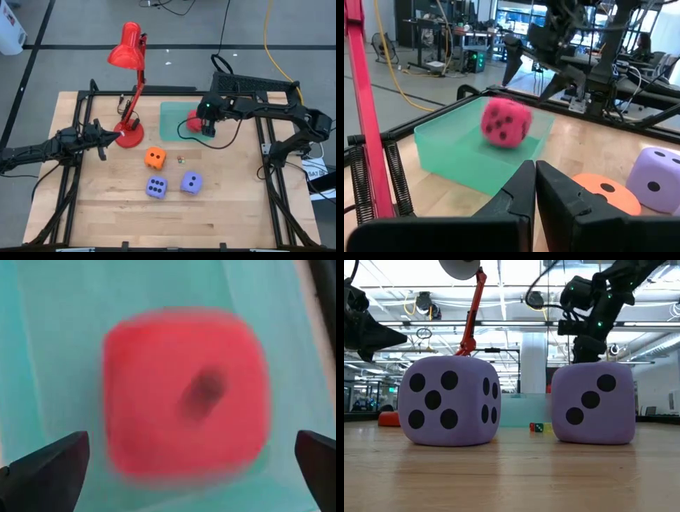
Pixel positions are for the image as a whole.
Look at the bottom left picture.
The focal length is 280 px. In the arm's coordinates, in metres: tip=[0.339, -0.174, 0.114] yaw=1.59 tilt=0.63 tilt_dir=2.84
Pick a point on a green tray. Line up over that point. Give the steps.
Green tray: at (24, 341)
Going straight down, the gripper lands at: (147, 451)
Error right in the image ≈ -0.093 m
Error up in the image ≈ 0.076 m
Image right, in the arm's axes = (cos(yaw), sin(yaw)) = (cos(1.59), sin(1.59)) = (-0.019, 1.000)
Image up, in the arm's axes = (-sin(yaw), cos(yaw)) = (-1.000, -0.019)
Move = error right × image right + error up × image up = -0.093 × (-0.019, 1.000) + 0.076 × (-1.000, -0.019) = (-0.074, -0.094) m
New position = tip + move = (0.339, -0.174) + (-0.074, -0.094) = (0.265, -0.268) m
Length of the move = √((-0.074)² + (-0.094)²) = 0.120 m
Lined up to begin with (within 0.02 m)? 0.120 ≥ 0.02, so no
